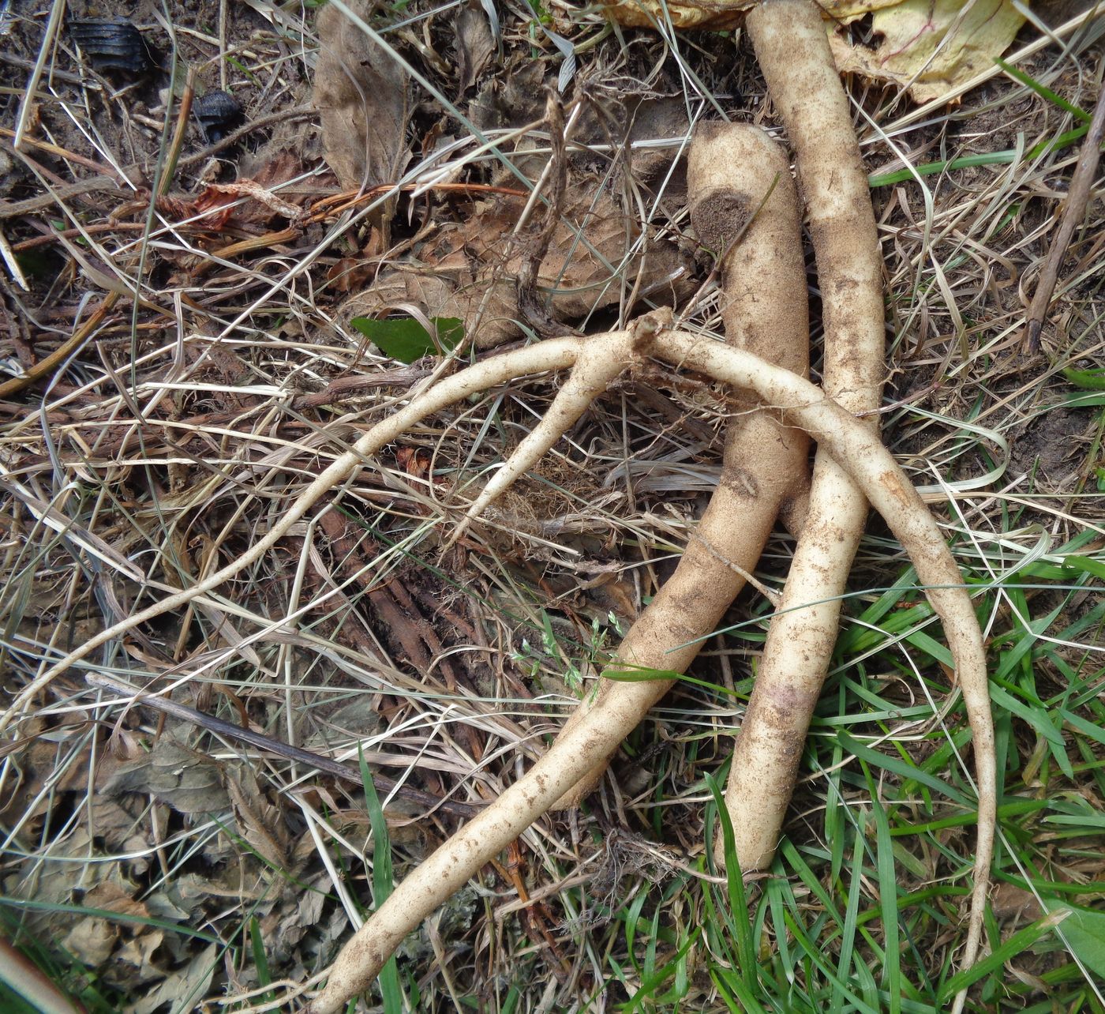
Seen from the camera, the dead leaf near (497, 261) lies at a depth of 8.6 inches.
In the real world, the longest dimension of the green leaf near (381, 883) is about 2.6 inches.
Side to side, the width of the green leaf near (381, 883) is about 0.2 inches.
The green leaf near (381, 883) lies at a distance from the dead leaf near (497, 261) of about 6.4 inches.
The physical length of the dead leaf near (497, 261) comes to roughly 3.6 inches.
